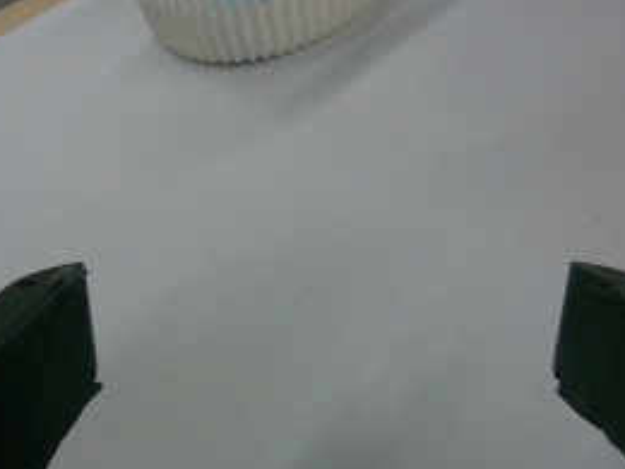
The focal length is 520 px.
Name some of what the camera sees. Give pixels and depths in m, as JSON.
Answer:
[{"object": "basket", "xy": [268, 6], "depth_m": 0.249}]

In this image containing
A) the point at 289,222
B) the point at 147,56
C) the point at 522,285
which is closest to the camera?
the point at 522,285

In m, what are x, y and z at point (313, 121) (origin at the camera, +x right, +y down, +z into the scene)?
(0.000, -0.052, 0.245)

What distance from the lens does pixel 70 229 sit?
0.711 ft

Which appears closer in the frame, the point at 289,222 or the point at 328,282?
the point at 328,282

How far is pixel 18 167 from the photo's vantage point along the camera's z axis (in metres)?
0.248

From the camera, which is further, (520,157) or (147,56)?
(147,56)

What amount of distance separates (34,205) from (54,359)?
177mm

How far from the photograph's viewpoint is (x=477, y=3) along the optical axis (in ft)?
0.963

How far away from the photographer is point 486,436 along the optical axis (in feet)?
0.483

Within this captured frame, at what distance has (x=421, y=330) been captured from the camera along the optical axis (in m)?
0.171

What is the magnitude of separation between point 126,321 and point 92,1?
27.1cm

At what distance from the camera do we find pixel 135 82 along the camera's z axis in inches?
11.12

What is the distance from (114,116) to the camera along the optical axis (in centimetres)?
26.5

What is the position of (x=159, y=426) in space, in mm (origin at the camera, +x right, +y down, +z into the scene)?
(-48, 60, 158)

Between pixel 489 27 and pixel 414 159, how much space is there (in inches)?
4.19

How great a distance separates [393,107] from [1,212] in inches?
7.29

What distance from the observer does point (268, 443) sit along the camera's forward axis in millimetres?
152
